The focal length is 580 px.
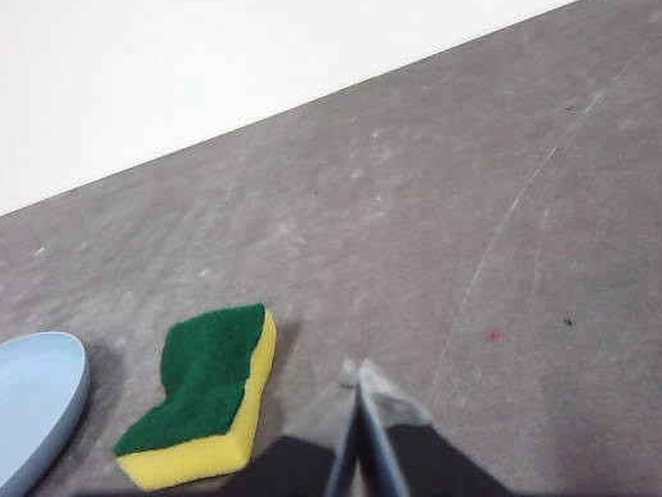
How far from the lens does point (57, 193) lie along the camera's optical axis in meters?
0.898

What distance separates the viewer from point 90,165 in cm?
85.9

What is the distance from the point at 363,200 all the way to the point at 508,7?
370 mm

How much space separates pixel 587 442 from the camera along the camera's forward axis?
0.227 metres

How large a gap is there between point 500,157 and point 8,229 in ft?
2.337

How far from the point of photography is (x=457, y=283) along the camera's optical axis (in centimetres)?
34.2

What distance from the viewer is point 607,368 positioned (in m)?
0.251

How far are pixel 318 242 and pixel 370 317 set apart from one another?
118 millimetres

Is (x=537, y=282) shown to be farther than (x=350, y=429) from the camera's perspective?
Yes

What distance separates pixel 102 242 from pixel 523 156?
45.4cm

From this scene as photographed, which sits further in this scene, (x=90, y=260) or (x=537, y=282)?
(x=90, y=260)

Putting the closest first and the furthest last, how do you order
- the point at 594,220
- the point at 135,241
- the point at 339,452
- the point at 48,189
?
the point at 339,452 → the point at 594,220 → the point at 135,241 → the point at 48,189

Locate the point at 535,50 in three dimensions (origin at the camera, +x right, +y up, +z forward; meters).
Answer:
(0.211, 0.204, 0.601)

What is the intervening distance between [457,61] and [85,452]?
54.9 cm

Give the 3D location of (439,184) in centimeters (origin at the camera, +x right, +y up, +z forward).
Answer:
(8.5, 5.0, 45.2)

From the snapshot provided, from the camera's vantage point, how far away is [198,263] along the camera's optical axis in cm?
50.9

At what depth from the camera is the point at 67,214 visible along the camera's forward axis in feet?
2.622

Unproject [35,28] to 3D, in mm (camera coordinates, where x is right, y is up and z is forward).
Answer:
(-370, 275, 760)

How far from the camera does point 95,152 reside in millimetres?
846

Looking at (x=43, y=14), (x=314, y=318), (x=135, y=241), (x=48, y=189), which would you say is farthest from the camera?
(x=48, y=189)

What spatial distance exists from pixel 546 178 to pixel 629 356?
0.174m

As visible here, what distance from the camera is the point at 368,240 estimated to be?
42.7 cm

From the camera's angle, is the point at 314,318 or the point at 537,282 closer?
the point at 537,282
